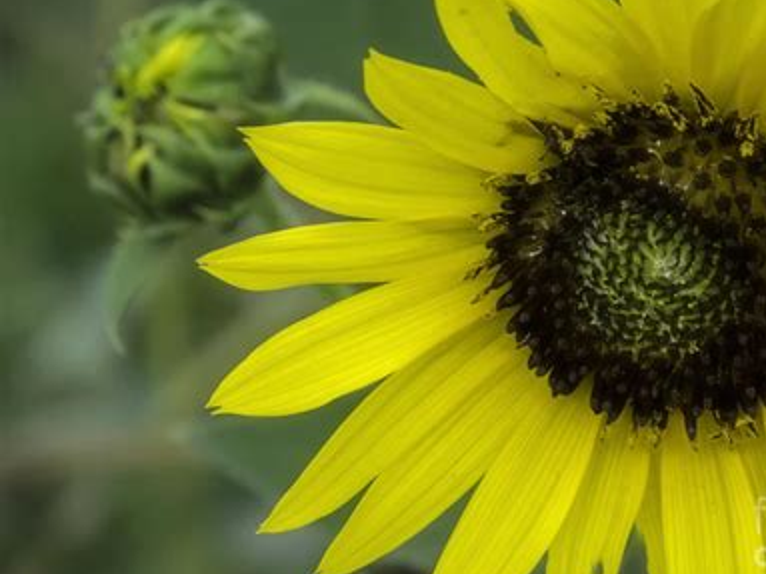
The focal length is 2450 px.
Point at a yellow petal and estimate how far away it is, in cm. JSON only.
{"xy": [347, 253], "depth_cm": 25.8}
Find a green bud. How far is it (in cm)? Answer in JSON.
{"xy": [185, 113], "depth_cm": 28.1}
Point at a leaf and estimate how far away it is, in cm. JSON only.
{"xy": [133, 273], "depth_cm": 28.8}
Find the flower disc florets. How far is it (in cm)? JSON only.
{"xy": [671, 261], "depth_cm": 26.0}
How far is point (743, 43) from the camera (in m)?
0.243
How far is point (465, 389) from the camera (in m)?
0.270
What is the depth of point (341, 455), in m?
0.266
